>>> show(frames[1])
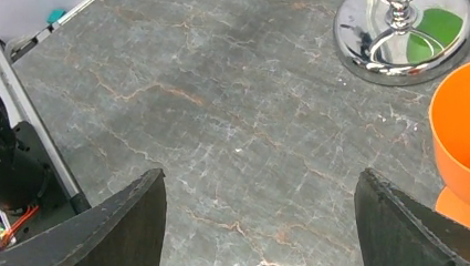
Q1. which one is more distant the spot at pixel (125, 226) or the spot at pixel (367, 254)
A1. The spot at pixel (367, 254)

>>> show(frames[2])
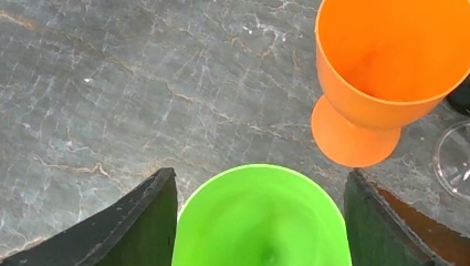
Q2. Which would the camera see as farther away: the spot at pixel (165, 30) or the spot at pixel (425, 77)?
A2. The spot at pixel (165, 30)

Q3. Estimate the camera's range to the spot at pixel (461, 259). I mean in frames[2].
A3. 7.7 cm

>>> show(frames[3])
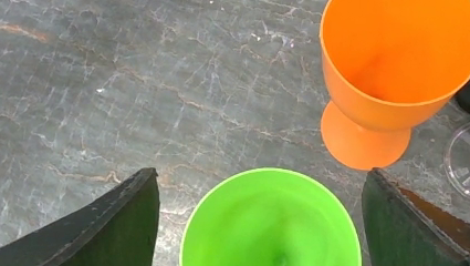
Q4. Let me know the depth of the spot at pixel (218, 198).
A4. 23.8 cm

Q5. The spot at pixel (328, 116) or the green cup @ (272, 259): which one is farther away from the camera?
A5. The spot at pixel (328, 116)

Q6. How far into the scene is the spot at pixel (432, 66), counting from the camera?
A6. 30.1 cm

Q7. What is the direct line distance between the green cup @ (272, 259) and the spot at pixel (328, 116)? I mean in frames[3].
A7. 14.1 cm

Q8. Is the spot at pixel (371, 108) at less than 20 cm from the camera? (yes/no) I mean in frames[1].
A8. No

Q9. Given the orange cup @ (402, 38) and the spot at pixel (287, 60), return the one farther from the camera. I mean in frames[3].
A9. The spot at pixel (287, 60)

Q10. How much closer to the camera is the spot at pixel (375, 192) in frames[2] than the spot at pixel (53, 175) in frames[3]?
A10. 30.9 cm

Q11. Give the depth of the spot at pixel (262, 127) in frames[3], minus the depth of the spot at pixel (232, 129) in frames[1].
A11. -10.8 cm

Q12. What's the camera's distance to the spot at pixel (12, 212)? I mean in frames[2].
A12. 40.9 cm

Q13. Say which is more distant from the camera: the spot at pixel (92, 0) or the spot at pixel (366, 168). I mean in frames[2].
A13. The spot at pixel (92, 0)

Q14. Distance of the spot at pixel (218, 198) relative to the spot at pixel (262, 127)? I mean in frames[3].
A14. 18.0 cm

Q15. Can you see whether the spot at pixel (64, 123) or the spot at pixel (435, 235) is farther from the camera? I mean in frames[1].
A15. The spot at pixel (64, 123)

